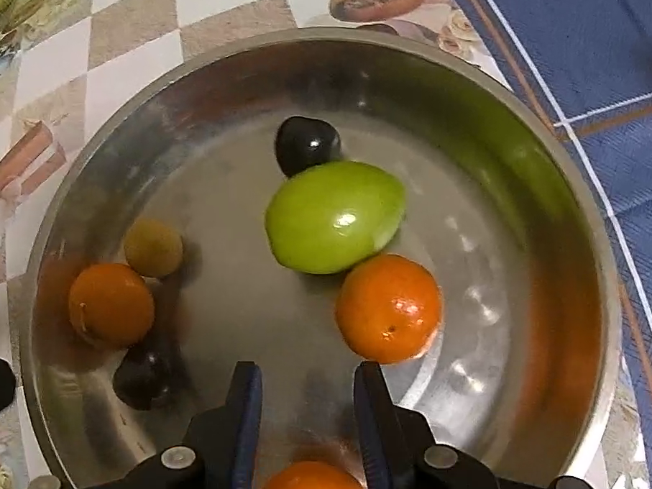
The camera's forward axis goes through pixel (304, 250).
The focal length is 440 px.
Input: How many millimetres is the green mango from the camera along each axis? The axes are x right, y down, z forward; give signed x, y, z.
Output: [10, -16, 145]
